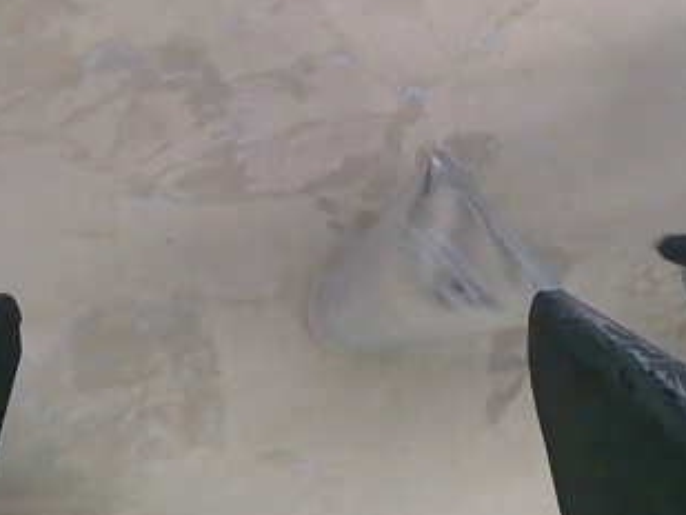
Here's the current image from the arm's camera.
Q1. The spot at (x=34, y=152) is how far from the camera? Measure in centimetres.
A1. 45.4 centimeters.

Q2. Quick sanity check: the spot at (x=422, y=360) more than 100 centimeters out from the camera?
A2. Nope.

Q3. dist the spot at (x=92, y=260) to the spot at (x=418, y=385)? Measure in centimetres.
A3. 19.0 centimeters.

